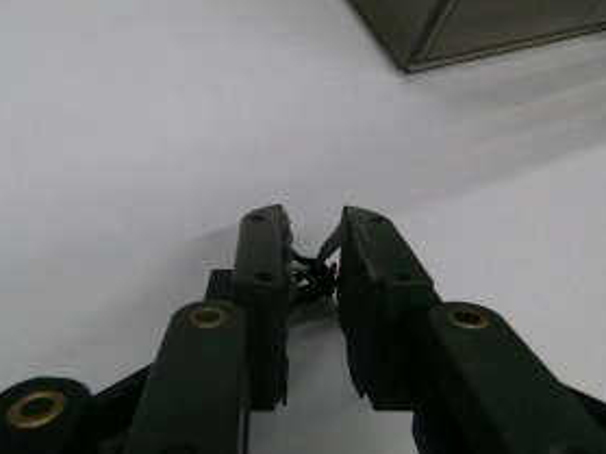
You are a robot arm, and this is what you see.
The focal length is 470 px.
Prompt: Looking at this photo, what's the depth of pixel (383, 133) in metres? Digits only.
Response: 0.141

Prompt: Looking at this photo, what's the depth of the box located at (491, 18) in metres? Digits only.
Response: 0.151

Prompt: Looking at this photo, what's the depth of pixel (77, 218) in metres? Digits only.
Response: 0.106

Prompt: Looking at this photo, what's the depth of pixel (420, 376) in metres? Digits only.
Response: 0.075

